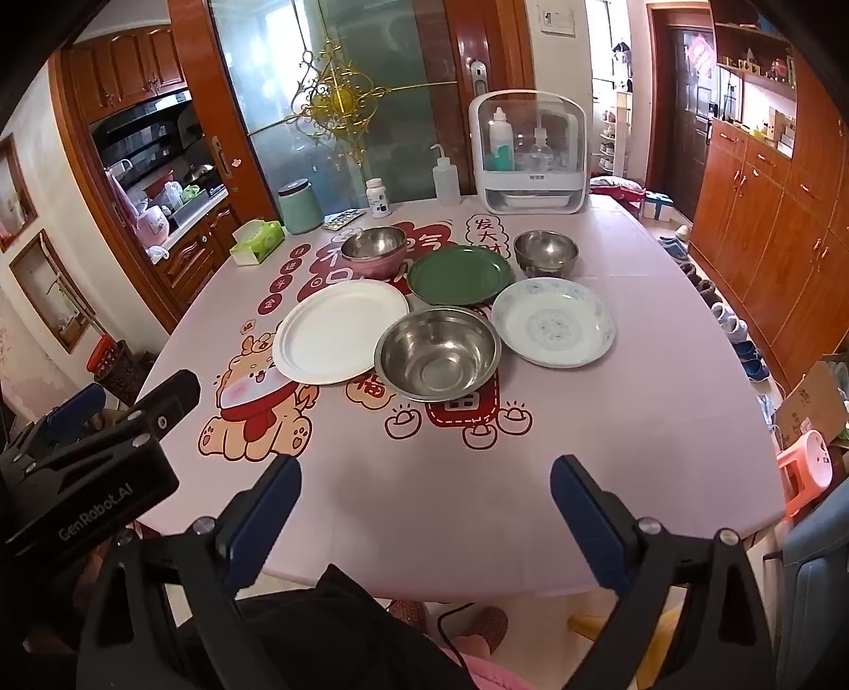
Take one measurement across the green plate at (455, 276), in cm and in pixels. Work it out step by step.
Real size ≈ 18.1 cm
Edge pixels: (407, 276), (513, 276)
Apparent size = 513 - 407 = 106 px
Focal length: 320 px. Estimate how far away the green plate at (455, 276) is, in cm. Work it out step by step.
Distance from the camera = focal length × real size / apparent size = 320 × 18.1 / 106 = 54.6 cm
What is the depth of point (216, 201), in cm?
150.3
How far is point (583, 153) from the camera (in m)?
0.545
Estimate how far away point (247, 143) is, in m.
0.669
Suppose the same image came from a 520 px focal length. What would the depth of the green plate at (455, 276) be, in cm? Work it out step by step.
Distance from the camera = focal length × real size / apparent size = 520 × 18.1 / 106 = 88.8 cm
